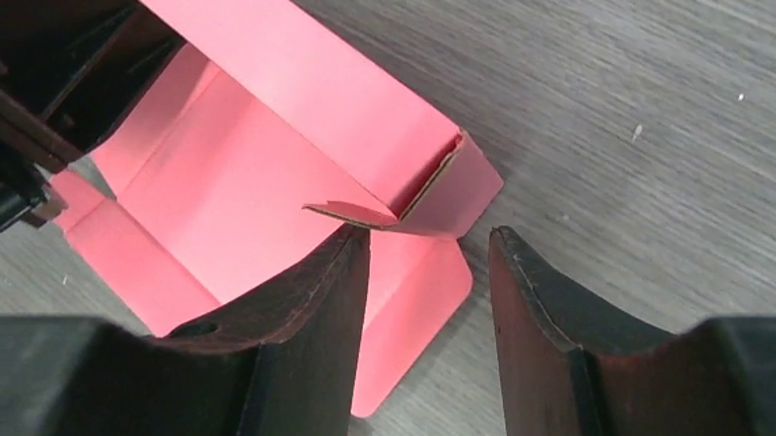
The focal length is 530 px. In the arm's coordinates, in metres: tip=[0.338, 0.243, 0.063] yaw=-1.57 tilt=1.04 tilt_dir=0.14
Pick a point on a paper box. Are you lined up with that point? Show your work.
Paper box: at (269, 136)
Spot straight below the gripper: (427, 234)
Error right in the image ≈ -0.073 m
Error up in the image ≈ 0.040 m
Image right, in the arm's axes = (cos(yaw), sin(yaw)) = (cos(-1.57), sin(-1.57)) = (0.001, -1.000)
Image up, in the arm's axes = (-sin(yaw), cos(yaw)) = (1.000, 0.001)
Move = error right · image right + error up · image up = -0.073 · (0.001, -1.000) + 0.040 · (1.000, 0.001) = (0.040, 0.073) m
Target = tip + move = (0.338, 0.243) + (0.040, 0.073) = (0.378, 0.316) m
Distance to move = √(0.040² + 0.073²) = 0.083 m
Lined up (within 0.02 m)? 0.083 ≥ 0.02, so no
